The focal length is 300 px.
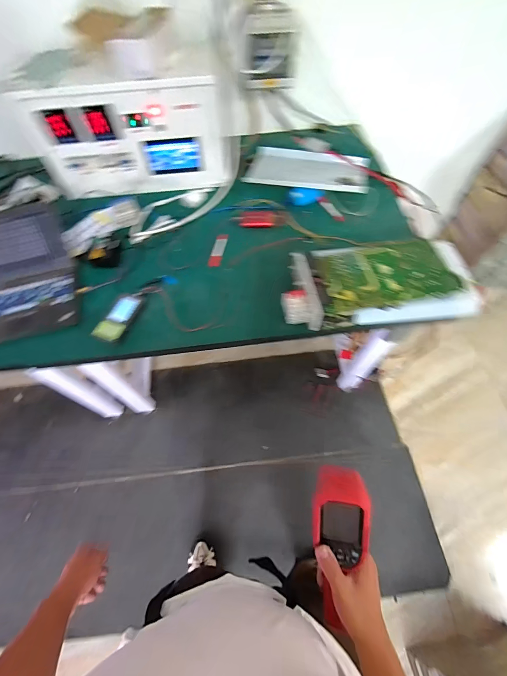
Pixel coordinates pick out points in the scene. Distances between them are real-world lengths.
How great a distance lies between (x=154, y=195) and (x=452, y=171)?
161.2 centimetres

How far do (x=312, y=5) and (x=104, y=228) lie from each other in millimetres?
1922

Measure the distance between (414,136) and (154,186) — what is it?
1616mm

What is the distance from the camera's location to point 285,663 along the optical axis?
0.336 metres

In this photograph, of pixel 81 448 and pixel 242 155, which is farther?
pixel 81 448

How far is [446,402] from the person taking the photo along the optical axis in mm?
1517

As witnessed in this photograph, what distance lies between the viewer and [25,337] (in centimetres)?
83.0

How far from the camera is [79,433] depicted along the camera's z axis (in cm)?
151.1

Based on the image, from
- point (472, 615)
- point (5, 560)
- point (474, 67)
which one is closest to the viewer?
point (472, 615)

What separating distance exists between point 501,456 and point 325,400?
79.1 cm

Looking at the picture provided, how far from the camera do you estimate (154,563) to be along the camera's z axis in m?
1.249

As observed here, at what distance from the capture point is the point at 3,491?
1454 millimetres

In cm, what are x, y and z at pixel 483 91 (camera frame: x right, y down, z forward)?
(116.8, -125.7, 152.6)

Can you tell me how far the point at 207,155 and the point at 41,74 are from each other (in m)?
0.498

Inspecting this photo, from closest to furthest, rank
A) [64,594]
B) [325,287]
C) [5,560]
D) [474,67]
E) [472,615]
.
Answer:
[64,594] < [325,287] < [472,615] < [5,560] < [474,67]

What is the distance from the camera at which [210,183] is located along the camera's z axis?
1108 millimetres

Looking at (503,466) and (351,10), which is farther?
(351,10)

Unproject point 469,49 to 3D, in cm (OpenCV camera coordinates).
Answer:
(112.4, -150.7, 155.4)

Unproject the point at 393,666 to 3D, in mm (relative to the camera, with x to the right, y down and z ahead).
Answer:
(166, 388, 379)

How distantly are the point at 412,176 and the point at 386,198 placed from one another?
1.110 metres

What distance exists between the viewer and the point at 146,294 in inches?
35.06

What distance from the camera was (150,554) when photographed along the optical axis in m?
1.267

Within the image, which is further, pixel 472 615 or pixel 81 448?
pixel 81 448
